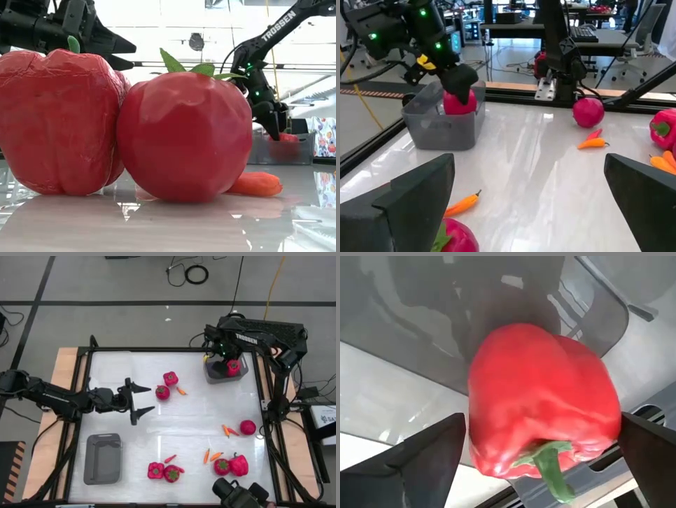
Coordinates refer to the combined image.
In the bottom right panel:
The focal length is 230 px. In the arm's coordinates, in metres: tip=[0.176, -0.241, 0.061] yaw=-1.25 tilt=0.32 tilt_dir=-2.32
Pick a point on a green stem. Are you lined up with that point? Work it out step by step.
Green stem: pixel (549, 470)
Where the gripper would land: (541, 421)
Error right in the image ≈ -0.002 m
Error up in the image ≈ -0.007 m
Image right, in the arm's axes = (cos(yaw), sin(yaw)) = (cos(-1.25), sin(-1.25)) = (0.315, -0.949)
Image up, in the arm's axes = (-sin(yaw), cos(yaw)) = (0.949, 0.315)
Move = error right * image right + error up * image up = -0.002 * (0.315, -0.949) + (-0.007) * (0.949, 0.315) = (-0.007, 0.000) m
Target = tip + move = (0.176, -0.241) + (-0.007, 0.000) = (0.169, -0.241) m
Distance to move = sqrt((-0.007)^2 + 0.000^2) = 0.007 m
Lined up (within 0.02 m)? 0.007 < 0.02, so yes
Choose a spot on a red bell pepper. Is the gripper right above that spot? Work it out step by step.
Red bell pepper: pixel (543, 399)
Where the gripper would land: (541, 421)
Error right in the image ≈ -0.003 m
Error up in the image ≈ 0.021 m
Image right, in the arm's axes = (cos(yaw), sin(yaw)) = (cos(-1.25), sin(-1.25)) = (0.315, -0.949)
Image up, in the arm's axes = (-sin(yaw), cos(yaw)) = (0.949, 0.315)
Move = error right * image right + error up * image up = -0.003 * (0.315, -0.949) + 0.021 * (0.949, 0.315) = (0.019, 0.009) m
Target = tip + move = (0.176, -0.241) + (0.019, 0.009) = (0.195, -0.232) m
Distance to move = sqrt(0.019^2 + 0.009^2) = 0.021 m
Lined up (within 0.02 m)? 0.021 >= 0.02, so no
